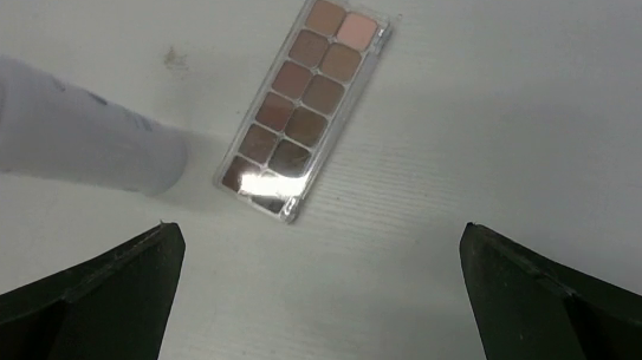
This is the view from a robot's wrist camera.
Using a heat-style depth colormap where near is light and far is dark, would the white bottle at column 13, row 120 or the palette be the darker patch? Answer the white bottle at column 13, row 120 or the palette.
the palette
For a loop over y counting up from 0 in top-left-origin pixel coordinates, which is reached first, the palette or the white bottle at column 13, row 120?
the palette
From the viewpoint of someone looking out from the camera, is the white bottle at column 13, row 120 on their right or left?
left
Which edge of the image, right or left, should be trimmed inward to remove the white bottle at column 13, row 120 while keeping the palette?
left
